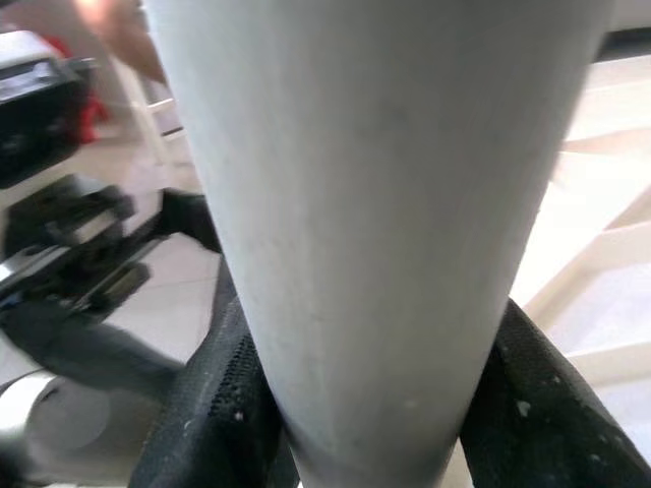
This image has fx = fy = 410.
### How much depth separates the leg located at x=376, y=203 from the spot at x=16, y=469? No need to be exact. Spell it out.
One hundred ninety-four millimetres

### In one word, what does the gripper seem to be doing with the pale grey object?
Holding

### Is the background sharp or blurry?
The background is blurry, especially on the left side.

### If you stretched a string from the spot at x=199, y=431 straight to the spot at x=23, y=168, how long would it be? No need to be exact. Spell it out.
One hundred thirty-three millimetres

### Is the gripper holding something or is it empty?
It appears to be holding a smooth, pale grey tapered object between its dark jaws.

### Calculate the distance from the spot at x=16, y=469 to the leg located at x=376, y=203. No need to be exact. Spell it out.
Two hundred ninety-nine millimetres

